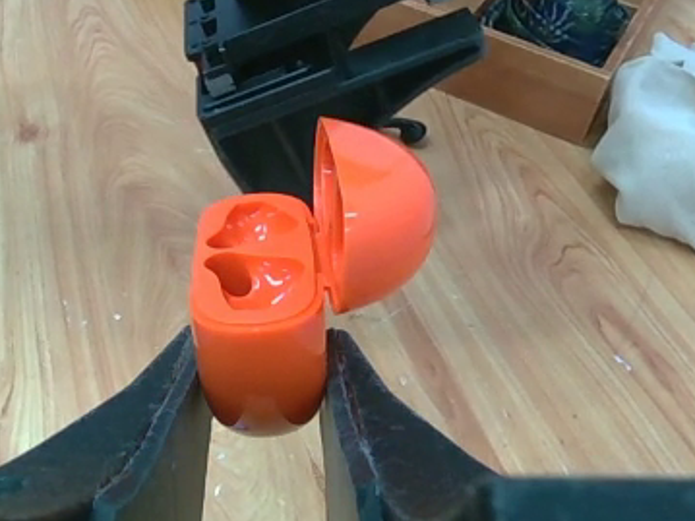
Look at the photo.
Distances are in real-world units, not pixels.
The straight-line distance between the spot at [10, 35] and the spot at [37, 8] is 3.5 centimetres.
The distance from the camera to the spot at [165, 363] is 12.1 centimetres.
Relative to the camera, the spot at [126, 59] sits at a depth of 46.7 centimetres.
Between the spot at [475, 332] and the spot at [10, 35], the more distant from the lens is the spot at [10, 35].
